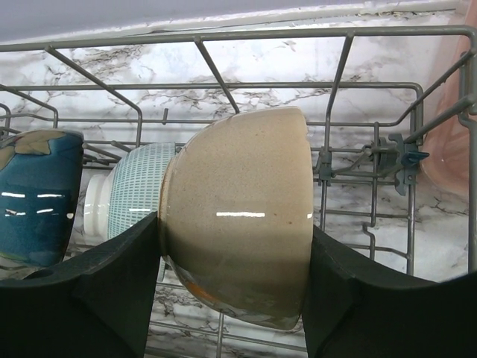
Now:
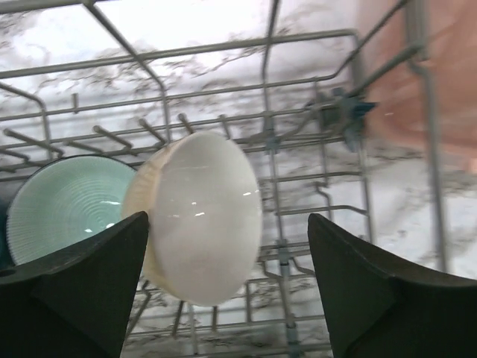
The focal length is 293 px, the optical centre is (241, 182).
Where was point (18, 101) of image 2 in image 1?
[123, 108]
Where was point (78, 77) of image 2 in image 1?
[172, 95]
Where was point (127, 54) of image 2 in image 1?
[215, 81]
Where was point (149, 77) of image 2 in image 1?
[228, 102]
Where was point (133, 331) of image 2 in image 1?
[168, 322]
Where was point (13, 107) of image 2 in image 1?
[118, 113]
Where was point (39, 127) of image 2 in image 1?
[133, 132]
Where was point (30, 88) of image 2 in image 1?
[134, 99]
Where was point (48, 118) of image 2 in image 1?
[142, 125]
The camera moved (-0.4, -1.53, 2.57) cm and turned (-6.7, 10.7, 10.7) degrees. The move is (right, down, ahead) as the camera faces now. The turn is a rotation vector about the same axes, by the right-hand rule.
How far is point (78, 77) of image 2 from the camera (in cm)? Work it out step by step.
Match in image 1: (172, 95)
Lens distortion: small
Without the rotation = (172, 95) rotated by (6.7, -10.7, -10.7) degrees = (86, 70)
Shift in x = 86 − 78 = 8 px, too small to triangulate
Estimated depth ≈ 29.8 cm
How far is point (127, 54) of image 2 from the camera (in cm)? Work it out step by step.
Match in image 1: (215, 81)
Lens distortion: small
Without the rotation = (215, 81) rotated by (6.7, -10.7, -10.7) degrees = (132, 48)
Shift in y = 48 − 54 = -6 px, too small to triangulate
Estimated depth ≈ 29.7 cm
